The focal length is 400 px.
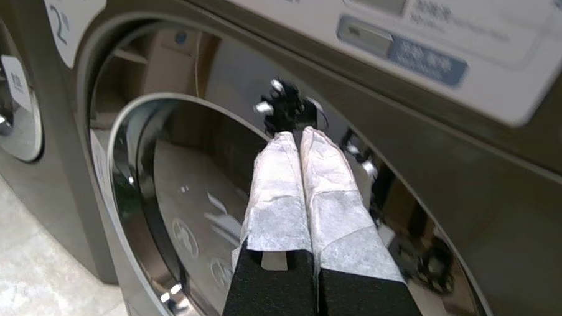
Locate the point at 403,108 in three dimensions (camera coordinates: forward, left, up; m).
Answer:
(0.226, -0.068, 0.028)

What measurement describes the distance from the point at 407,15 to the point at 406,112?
0.052 meters

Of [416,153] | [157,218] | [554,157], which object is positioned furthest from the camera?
[157,218]

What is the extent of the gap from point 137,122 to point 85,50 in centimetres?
9.6

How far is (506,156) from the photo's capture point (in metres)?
0.206

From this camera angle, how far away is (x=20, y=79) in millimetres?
647

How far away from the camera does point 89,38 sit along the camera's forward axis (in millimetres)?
411

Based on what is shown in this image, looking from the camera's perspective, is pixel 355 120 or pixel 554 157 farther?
pixel 355 120

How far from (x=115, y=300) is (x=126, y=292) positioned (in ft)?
0.619

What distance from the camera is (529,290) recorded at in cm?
23.7

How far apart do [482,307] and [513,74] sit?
0.150 m

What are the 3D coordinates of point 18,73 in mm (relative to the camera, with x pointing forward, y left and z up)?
(641, 434, 139)

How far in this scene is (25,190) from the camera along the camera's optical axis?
1035mm

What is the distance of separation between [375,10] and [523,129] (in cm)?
9.3

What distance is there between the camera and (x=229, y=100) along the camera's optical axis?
334 mm

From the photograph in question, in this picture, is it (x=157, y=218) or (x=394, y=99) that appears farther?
(x=157, y=218)

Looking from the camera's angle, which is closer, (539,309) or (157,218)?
(539,309)

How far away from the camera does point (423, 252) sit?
0.261 meters

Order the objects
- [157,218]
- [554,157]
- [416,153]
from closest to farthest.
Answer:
[554,157] < [416,153] < [157,218]

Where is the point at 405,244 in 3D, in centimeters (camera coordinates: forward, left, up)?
(26.5, -8.1, -5.7)

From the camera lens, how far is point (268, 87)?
0.289 m

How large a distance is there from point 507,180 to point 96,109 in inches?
17.78

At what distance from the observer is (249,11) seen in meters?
0.259
